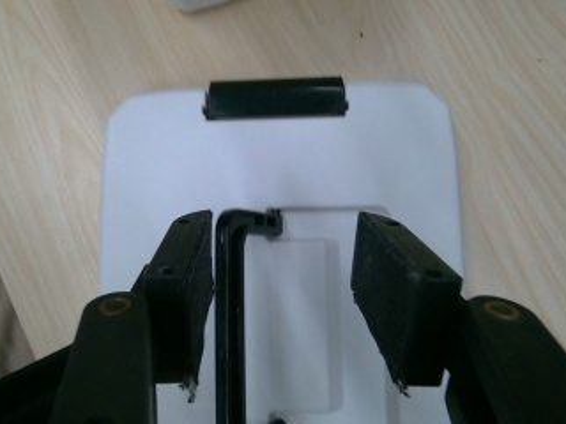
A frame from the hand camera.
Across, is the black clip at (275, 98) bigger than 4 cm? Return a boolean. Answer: False
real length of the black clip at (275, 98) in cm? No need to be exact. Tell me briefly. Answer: About 7 cm.
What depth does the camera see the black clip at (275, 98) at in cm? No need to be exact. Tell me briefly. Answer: Its depth is about 19 cm.
